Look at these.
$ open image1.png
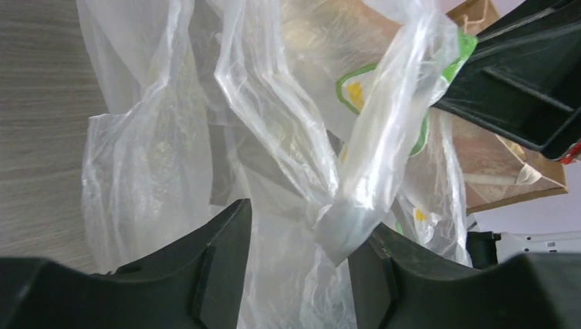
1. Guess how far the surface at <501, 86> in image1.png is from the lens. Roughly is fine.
about 6 in
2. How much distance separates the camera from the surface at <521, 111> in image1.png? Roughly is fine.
about 6 in
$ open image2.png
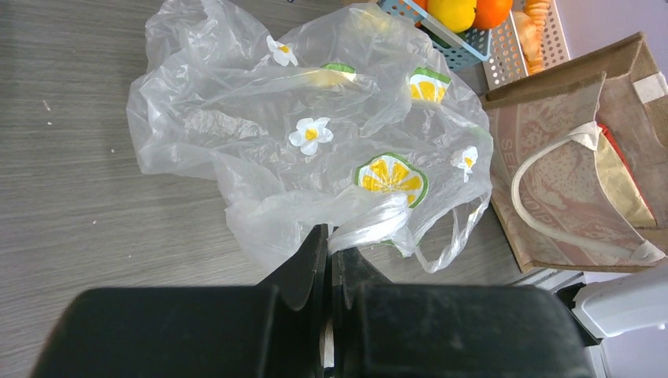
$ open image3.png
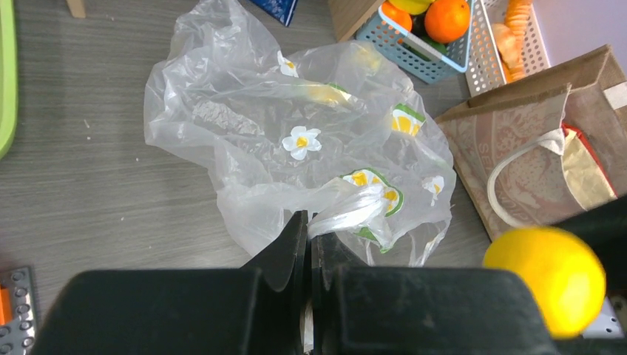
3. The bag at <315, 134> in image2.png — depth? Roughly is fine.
about 12 in
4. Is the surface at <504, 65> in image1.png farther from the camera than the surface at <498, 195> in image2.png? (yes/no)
no
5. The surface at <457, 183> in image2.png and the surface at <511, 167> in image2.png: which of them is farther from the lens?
the surface at <511, 167> in image2.png
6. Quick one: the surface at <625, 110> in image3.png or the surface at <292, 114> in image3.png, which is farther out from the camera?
the surface at <625, 110> in image3.png
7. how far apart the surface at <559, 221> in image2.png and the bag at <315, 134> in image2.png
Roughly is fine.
about 16 in
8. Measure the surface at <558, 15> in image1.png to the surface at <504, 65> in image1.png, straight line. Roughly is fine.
about 1 in
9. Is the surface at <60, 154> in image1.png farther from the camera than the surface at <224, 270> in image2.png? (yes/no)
no
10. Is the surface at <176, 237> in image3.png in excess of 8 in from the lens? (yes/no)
yes
